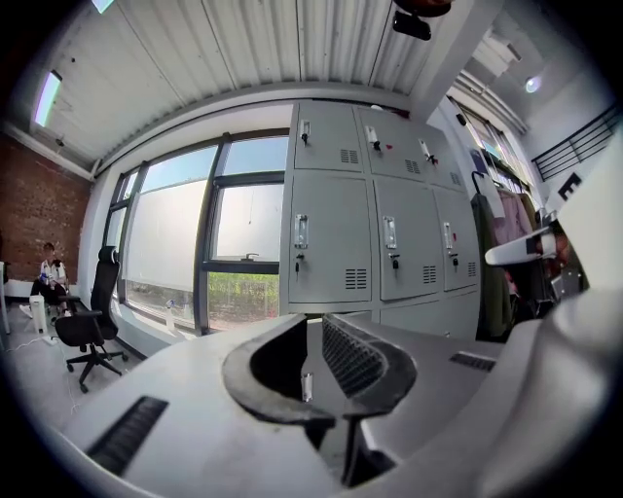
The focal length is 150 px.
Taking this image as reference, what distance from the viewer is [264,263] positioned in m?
1.208

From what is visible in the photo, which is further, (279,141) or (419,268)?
(279,141)

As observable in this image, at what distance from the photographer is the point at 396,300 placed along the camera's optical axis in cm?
44.1

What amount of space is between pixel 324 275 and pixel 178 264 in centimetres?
169.9

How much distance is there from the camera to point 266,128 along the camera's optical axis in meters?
1.399

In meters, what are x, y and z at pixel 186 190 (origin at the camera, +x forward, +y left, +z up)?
(1.384, 1.519, 0.684)

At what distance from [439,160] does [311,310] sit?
0.904m

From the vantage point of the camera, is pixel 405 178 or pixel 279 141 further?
pixel 279 141

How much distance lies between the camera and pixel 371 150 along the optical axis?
516 millimetres

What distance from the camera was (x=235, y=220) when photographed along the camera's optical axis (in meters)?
1.288

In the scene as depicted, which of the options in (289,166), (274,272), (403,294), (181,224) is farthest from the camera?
(181,224)

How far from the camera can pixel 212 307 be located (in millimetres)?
1220

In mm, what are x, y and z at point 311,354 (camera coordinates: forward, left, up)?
(406, 6, -343)

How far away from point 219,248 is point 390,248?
1.400 meters

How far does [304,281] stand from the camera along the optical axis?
43.9cm

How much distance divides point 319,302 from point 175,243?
5.865 feet

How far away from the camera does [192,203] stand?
4.439 ft

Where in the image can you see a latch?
[307, 386]
